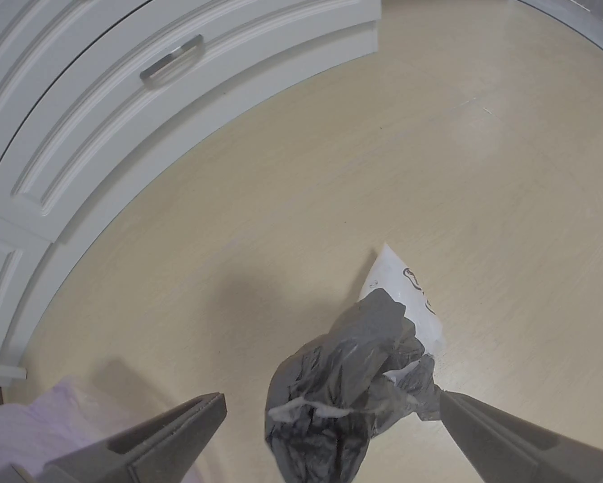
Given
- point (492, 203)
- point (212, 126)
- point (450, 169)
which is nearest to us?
point (492, 203)

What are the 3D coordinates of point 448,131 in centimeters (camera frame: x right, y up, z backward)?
(22.0, 17.9, -30.9)

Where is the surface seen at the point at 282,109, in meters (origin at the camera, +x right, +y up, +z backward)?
(-0.039, 0.246, -0.417)

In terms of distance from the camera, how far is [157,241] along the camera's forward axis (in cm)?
35.9

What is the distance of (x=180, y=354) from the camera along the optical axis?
264mm

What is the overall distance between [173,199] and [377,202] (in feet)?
1.105

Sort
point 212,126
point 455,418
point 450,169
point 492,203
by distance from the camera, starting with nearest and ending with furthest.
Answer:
1. point 455,418
2. point 492,203
3. point 450,169
4. point 212,126

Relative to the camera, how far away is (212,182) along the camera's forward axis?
1.236ft

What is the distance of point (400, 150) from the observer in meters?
0.311

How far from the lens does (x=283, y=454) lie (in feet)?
0.266

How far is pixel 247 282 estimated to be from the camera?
0.281 meters

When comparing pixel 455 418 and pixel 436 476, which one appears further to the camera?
pixel 436 476

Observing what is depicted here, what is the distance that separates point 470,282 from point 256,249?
0.257 m

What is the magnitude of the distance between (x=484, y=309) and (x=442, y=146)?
236 mm

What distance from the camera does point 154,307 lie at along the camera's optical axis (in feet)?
1.003

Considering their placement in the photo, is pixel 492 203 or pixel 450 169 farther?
pixel 450 169

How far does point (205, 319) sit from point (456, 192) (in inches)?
14.08

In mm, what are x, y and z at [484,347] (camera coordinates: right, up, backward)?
(188, -103, -179)

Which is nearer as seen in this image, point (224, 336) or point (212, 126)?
point (224, 336)

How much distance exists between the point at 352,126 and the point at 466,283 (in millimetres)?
284

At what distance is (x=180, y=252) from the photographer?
0.333 m

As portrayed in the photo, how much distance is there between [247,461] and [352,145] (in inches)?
17.04

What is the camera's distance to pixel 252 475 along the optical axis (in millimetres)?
179
